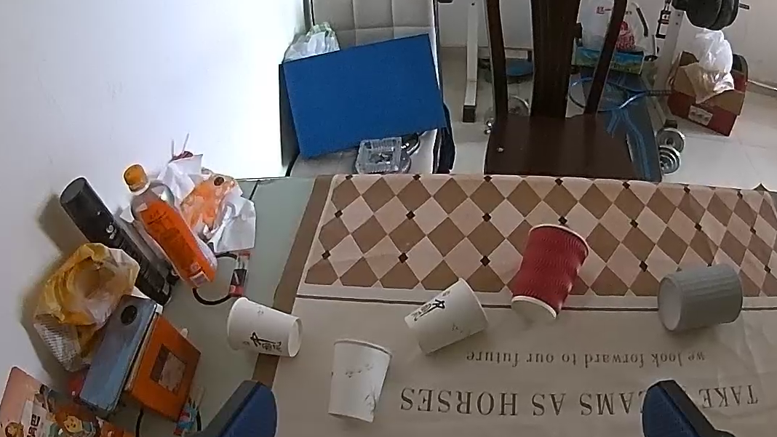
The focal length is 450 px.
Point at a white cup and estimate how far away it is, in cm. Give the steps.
Pixel: (446, 316)
Edges: (415, 337), (479, 300)
Size in pixels = sqrt((479 - 415)^2 + (337 - 300)^2) = 74 px
Physical size: about 9.0 cm
Depth = focal length * physical size / size in pixels = 450 * 9.0 / 74 = 54.7 cm
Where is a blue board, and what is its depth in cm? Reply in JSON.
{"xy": [362, 98], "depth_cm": 121.1}
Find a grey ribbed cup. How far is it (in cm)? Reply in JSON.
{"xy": [700, 297], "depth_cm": 52.2}
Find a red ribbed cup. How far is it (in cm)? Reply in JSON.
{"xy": [548, 273], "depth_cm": 56.6}
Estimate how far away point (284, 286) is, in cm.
64.7
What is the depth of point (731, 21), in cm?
158.6
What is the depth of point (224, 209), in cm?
71.8
